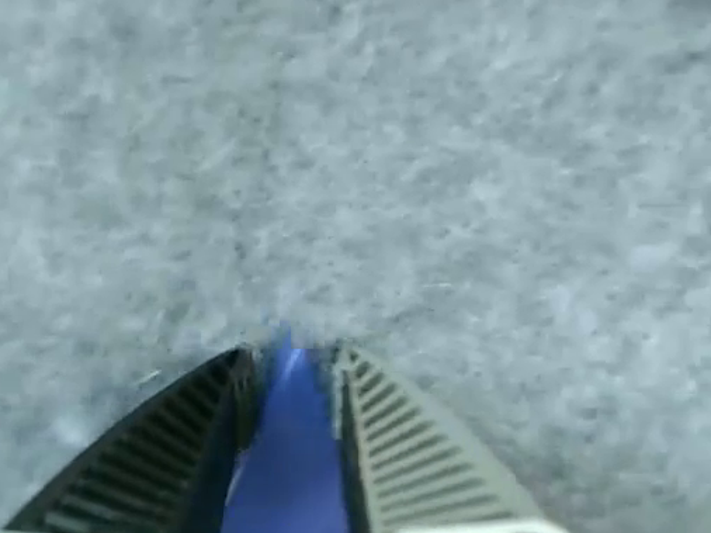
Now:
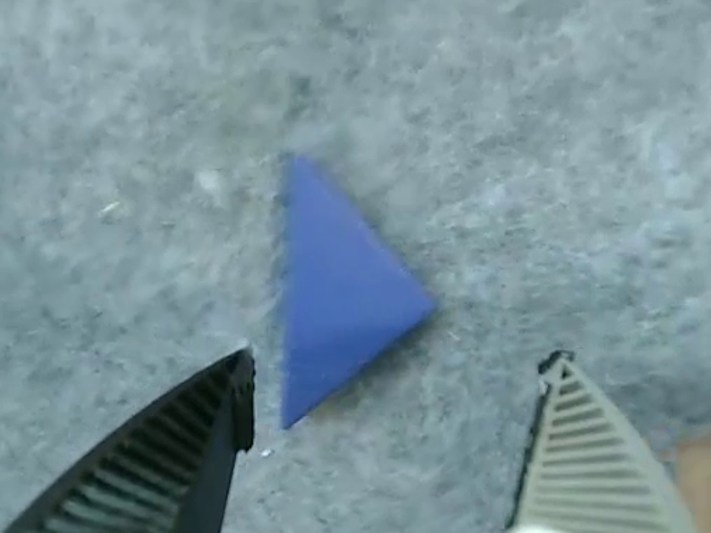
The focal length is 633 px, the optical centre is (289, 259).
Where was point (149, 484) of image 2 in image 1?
on the gripper
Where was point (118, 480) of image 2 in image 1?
on the gripper
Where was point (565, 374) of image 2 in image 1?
on the gripper
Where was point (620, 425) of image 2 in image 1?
on the gripper
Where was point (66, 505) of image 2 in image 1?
on the gripper
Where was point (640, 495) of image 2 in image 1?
on the gripper
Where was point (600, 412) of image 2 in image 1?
on the gripper
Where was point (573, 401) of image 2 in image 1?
on the gripper
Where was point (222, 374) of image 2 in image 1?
on the gripper
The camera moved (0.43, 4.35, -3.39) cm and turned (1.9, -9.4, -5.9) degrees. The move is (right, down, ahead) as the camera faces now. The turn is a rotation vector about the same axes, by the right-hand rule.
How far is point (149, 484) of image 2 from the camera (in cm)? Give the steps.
Same point in image 1: it moves with the camera, so can't triangulate
Depth ≈ 8.9 cm
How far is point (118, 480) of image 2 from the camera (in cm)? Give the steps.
Same point in image 1: it moves with the camera, so can't triangulate
Depth ≈ 8.9 cm
